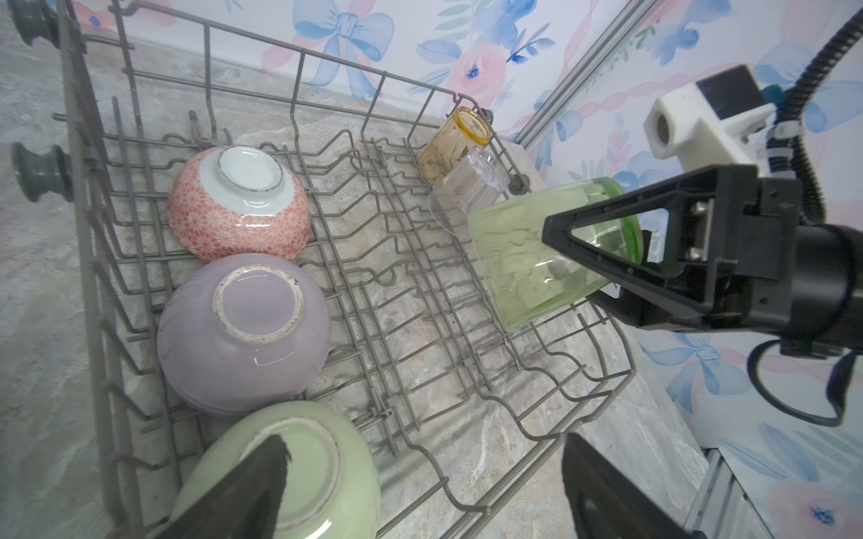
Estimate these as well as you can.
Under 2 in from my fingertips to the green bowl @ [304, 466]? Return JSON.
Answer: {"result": false}
